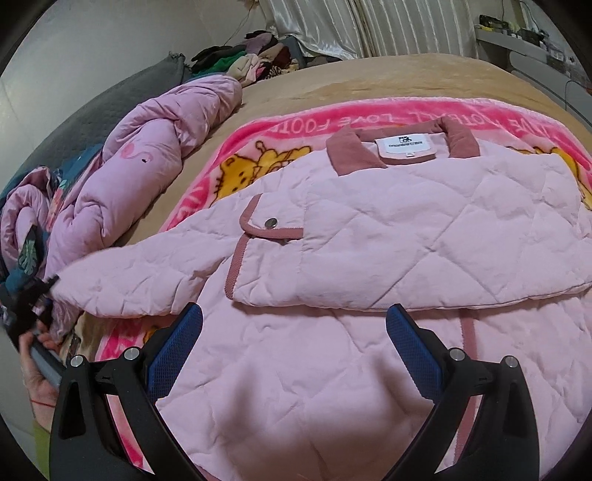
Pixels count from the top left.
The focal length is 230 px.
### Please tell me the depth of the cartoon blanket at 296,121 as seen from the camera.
about 18.6 inches

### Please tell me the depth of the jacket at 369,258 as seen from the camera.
about 6.7 inches

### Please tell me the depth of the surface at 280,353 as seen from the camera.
about 6.9 inches

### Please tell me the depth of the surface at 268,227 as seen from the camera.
about 9.2 inches

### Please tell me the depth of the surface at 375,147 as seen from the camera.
about 12.0 inches

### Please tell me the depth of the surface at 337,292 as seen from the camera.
about 6.6 inches

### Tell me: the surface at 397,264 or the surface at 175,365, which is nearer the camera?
the surface at 175,365

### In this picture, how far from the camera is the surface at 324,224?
about 8.3 inches

